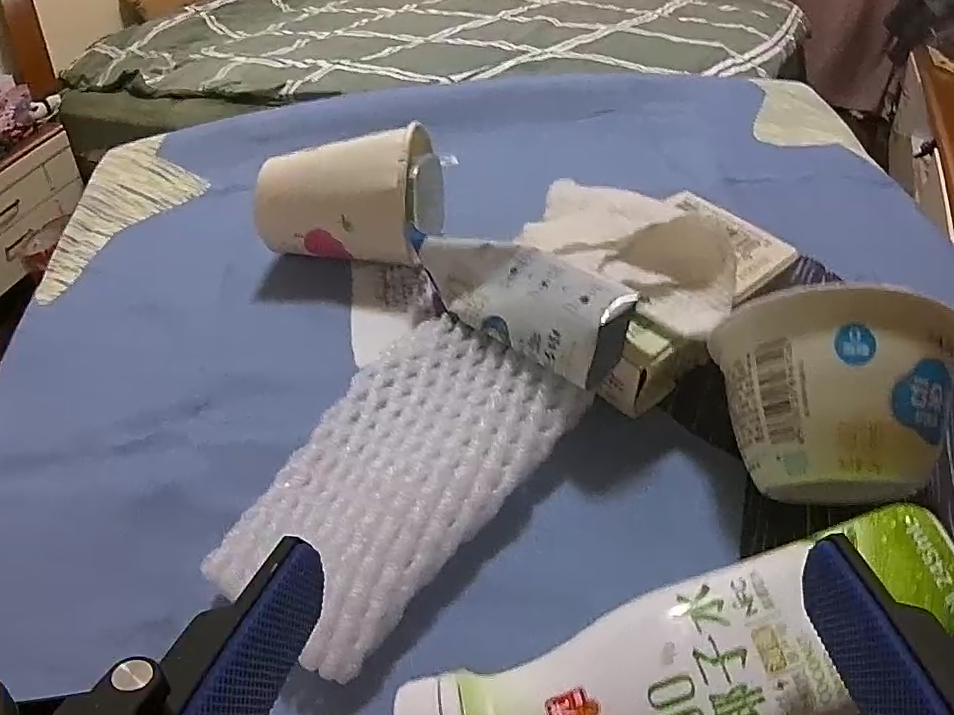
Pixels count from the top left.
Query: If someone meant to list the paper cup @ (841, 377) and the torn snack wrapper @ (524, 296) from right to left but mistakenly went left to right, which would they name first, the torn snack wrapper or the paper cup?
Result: the torn snack wrapper
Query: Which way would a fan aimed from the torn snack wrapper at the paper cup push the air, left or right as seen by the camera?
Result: right
